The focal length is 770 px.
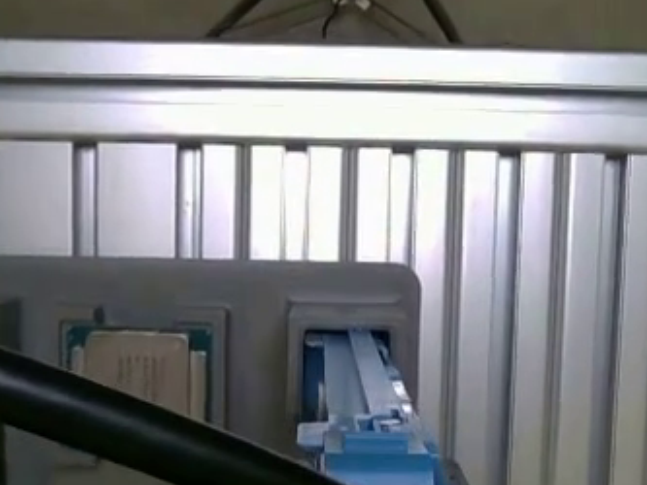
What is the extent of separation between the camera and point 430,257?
0.950 feet

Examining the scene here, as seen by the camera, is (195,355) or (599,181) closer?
(195,355)

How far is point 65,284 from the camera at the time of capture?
27.8 centimetres

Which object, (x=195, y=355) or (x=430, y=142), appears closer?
(x=195, y=355)

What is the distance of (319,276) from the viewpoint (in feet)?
0.92

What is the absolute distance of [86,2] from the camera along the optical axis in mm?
1126

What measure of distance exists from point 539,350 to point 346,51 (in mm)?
134

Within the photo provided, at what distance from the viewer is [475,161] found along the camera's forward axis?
290 mm

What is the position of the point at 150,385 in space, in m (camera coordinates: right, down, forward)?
(-0.061, 0.050, 0.266)

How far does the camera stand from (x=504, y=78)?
0.947ft

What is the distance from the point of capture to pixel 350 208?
0.29 m

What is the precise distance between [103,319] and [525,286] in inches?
6.18

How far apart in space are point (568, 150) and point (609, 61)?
1.41 inches

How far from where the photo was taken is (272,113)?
0.29m

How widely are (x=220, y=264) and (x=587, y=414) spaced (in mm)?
151

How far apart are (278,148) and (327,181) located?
2.2 cm

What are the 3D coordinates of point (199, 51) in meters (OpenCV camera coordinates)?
(-0.046, -0.071, 0.287)

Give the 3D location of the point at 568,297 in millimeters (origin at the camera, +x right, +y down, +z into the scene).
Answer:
(93, 21, 291)

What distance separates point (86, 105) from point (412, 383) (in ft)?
0.52

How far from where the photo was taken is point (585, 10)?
117.2 cm
